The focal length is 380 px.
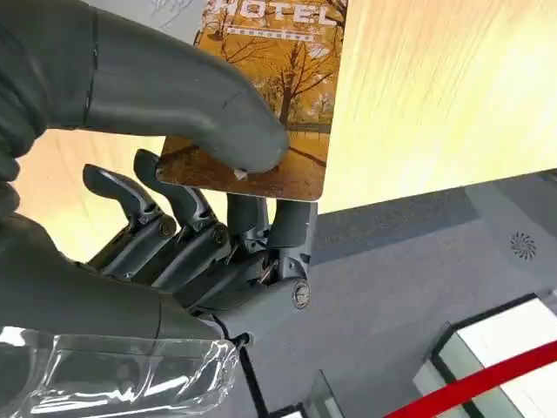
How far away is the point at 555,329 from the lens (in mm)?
3137

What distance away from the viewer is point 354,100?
27.6 centimetres

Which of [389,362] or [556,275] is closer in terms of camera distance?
[556,275]

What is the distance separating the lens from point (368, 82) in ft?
0.887

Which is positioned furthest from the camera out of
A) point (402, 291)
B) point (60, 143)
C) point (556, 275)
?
point (402, 291)

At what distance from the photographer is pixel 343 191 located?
0.336 metres

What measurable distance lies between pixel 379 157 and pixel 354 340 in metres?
2.459

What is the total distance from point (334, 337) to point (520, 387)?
4.941 feet

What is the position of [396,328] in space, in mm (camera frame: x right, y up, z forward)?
(843, -856, 2677)

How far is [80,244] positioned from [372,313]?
7.564ft

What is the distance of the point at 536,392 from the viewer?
2677 millimetres

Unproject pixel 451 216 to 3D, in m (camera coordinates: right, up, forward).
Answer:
(0.905, -0.039, 1.967)

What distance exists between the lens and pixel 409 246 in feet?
6.547

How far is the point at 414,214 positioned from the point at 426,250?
1.228ft

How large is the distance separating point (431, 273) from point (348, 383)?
1.330m

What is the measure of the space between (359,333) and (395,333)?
417mm

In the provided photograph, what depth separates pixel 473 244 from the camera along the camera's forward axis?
2273mm

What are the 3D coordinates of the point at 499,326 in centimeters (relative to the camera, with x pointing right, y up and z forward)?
(183.9, -98.0, 309.6)

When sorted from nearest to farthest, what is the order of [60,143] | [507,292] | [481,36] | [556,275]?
[60,143]
[481,36]
[556,275]
[507,292]

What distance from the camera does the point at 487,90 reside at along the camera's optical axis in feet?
1.059

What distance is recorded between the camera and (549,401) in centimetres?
262.9

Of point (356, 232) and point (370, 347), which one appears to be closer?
point (356, 232)

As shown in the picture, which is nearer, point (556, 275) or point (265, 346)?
point (556, 275)
